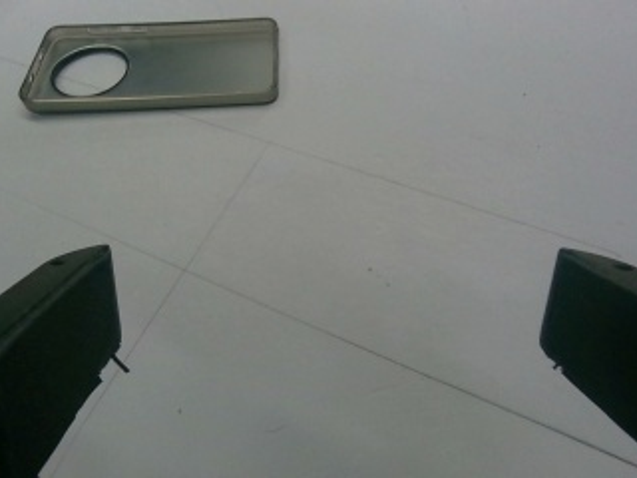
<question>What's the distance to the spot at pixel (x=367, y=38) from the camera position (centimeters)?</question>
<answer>30.7</answer>
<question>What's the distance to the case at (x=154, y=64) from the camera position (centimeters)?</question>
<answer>29.3</answer>
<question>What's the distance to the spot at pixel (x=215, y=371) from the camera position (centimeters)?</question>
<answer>18.7</answer>
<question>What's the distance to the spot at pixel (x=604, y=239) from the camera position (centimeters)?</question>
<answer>22.1</answer>
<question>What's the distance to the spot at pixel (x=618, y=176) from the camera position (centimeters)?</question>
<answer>24.2</answer>
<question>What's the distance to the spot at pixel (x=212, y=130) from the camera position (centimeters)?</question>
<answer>26.2</answer>
